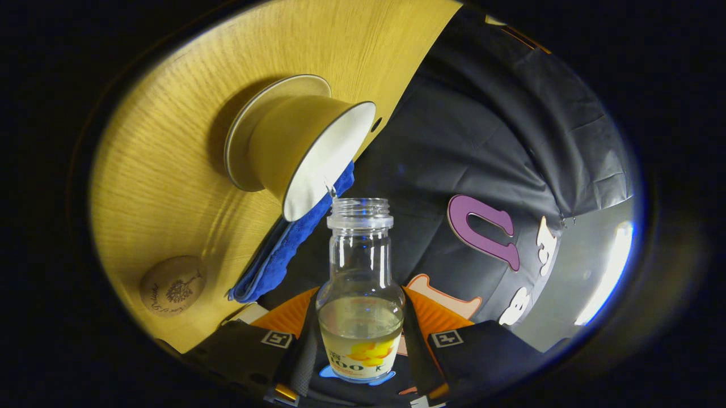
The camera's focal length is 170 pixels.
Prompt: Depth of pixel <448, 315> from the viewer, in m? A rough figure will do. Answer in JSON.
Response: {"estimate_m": 0.08}

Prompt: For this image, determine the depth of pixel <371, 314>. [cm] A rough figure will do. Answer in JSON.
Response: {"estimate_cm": 9}

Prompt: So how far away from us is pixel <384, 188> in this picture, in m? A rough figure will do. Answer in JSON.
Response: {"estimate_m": 0.62}

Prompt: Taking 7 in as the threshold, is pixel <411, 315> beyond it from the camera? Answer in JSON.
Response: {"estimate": false}

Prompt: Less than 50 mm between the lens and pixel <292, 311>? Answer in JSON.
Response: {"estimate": false}

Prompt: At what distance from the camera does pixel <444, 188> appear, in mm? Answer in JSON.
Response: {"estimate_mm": 581}

